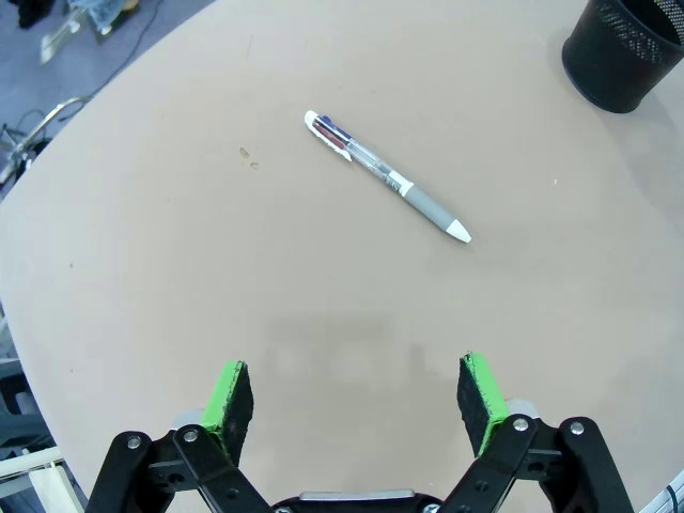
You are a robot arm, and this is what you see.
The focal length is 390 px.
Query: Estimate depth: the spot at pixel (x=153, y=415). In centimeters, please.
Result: I'd estimate 26cm.
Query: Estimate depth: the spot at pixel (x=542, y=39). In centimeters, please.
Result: I'd estimate 25cm.
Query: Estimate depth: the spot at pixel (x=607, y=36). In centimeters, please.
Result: I'd estimate 17cm.
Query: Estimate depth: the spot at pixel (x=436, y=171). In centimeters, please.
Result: I'd estimate 25cm.
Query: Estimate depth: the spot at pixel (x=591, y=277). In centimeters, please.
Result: I'd estimate 23cm.
